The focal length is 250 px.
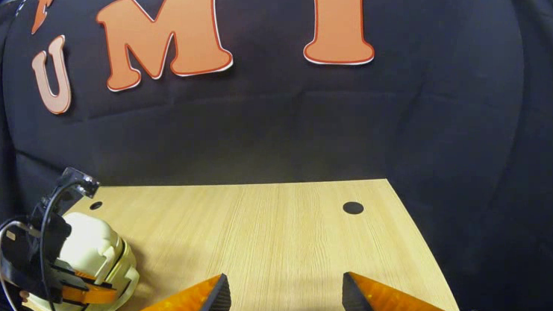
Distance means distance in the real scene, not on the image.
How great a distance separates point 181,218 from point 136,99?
38.8 centimetres

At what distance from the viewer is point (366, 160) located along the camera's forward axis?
664 millimetres

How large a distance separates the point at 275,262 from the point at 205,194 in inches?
13.85

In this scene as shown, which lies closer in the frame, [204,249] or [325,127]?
[204,249]

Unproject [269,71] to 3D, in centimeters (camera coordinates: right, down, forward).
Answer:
(-1.8, -22.4, 53.3)

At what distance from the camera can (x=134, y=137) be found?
632mm

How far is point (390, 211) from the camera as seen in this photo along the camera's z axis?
0.54 m

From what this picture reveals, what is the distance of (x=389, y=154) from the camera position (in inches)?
25.55

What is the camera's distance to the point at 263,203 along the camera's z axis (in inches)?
24.60

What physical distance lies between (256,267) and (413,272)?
310 millimetres

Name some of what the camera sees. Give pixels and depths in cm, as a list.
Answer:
- black cloth wall [285,125]: 61.1 cm
- suitcase [95,249]: 27.7 cm
- table [277,229]: 52.2 cm

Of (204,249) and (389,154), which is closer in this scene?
(204,249)

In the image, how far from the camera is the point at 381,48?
0.49 meters

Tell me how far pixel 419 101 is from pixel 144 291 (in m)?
0.83

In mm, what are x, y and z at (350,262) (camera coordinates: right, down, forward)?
(144, 231, 407)

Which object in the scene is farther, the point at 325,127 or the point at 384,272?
the point at 325,127

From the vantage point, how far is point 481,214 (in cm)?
50.1

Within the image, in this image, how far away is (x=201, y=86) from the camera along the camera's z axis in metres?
0.55
